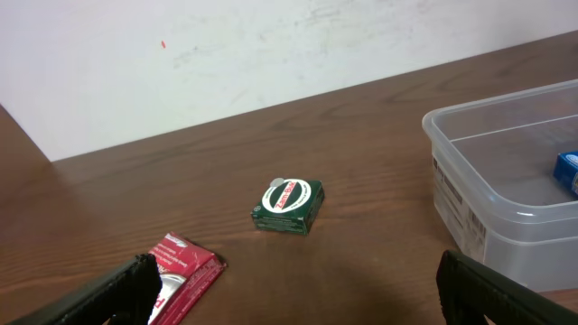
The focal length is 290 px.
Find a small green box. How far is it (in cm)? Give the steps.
Pixel: (285, 210)
Endpoints: (260, 202), (318, 208)
Size in pixels = √((318 - 260)² + (208 - 202)²) = 58 px
Physical size ≈ 6.5 cm
Depth = focal length · physical size / size in pixels = 290 · 6.5 / 58 = 32.5 cm
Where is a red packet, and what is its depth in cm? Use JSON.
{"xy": [191, 267], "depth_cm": 26.8}
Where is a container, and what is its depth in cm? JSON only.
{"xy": [500, 135], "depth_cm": 27.0}
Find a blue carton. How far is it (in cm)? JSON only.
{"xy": [561, 172], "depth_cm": 26.9}
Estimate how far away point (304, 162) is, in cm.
42.0
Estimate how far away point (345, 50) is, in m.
0.56
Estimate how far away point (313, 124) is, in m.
0.51
